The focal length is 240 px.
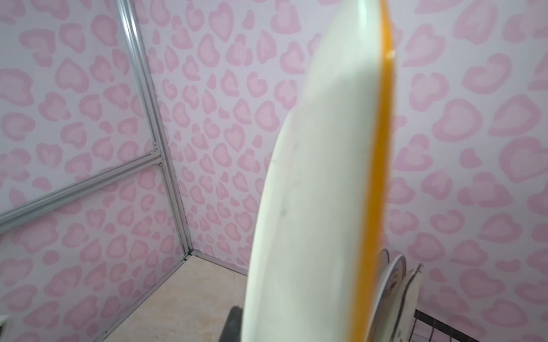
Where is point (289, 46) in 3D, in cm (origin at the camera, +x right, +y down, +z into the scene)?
(3.3, -25.7, 54.9)

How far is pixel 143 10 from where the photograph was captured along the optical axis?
0.67m

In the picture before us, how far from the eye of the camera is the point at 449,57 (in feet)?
1.43

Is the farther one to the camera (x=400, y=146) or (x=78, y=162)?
(x=78, y=162)

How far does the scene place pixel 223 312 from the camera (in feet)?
2.29

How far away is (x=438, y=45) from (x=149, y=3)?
27.22 inches

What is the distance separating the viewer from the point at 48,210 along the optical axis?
539 mm

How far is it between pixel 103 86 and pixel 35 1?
0.19 metres

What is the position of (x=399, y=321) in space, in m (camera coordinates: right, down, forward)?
(0.140, 0.159, 0.270)

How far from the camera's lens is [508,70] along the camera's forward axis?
409 mm

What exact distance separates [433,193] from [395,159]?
0.324ft

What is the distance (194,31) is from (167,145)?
0.35 metres

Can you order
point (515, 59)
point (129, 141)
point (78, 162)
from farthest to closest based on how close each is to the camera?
1. point (129, 141)
2. point (78, 162)
3. point (515, 59)

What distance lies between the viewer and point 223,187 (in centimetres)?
77.9

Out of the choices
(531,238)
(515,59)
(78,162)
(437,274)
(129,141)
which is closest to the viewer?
(515,59)

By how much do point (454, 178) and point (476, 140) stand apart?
2.90 inches

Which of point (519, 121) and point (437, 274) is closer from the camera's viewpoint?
point (519, 121)

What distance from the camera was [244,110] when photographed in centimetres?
65.1

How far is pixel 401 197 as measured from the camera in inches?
21.40

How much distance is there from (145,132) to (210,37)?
36.5cm

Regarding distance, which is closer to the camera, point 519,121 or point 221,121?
point 519,121

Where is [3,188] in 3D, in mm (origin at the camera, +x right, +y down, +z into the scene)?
(-591, 35, 496)

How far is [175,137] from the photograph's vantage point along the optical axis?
0.79 m
